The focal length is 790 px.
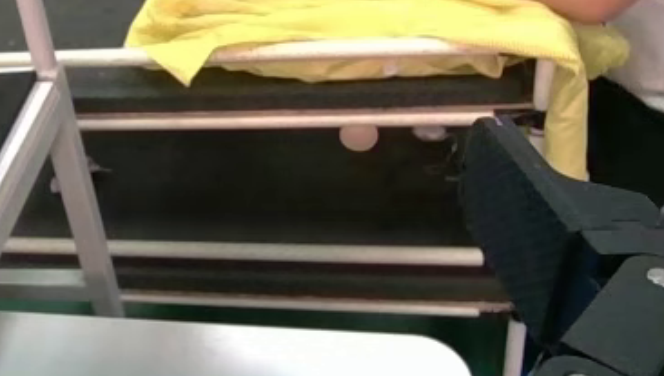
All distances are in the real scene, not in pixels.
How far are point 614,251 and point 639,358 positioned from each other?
2.6 cm

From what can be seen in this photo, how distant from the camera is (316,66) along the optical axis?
3.698 feet

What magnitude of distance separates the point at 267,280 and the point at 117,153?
0.441 metres

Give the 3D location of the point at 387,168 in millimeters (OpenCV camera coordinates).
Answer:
(100, -42, 1621)

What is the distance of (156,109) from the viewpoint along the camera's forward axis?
115.4 centimetres

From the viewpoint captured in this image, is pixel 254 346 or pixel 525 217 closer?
pixel 525 217

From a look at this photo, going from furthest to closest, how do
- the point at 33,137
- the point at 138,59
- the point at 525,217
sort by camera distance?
1. the point at 138,59
2. the point at 33,137
3. the point at 525,217

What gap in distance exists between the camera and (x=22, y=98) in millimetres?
726

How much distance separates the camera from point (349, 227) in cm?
148.3

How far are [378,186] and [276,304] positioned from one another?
1.184 ft

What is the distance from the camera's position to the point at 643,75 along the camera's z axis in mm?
1263

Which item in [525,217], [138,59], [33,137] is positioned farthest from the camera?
[138,59]

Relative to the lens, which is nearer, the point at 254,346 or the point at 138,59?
the point at 254,346

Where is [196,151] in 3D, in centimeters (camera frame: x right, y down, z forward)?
(-28.0, -7.4, 161.5)

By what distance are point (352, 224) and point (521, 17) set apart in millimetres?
523

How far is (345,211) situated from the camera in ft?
4.991

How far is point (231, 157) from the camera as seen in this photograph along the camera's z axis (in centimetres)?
162.1

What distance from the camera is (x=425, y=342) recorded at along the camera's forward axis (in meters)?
0.814

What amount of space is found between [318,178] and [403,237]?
220mm

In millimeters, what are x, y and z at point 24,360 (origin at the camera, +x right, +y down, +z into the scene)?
(-304, 173, 759)

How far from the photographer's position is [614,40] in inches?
47.04

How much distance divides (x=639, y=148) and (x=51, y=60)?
94.1 centimetres

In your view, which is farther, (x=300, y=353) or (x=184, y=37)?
(x=184, y=37)
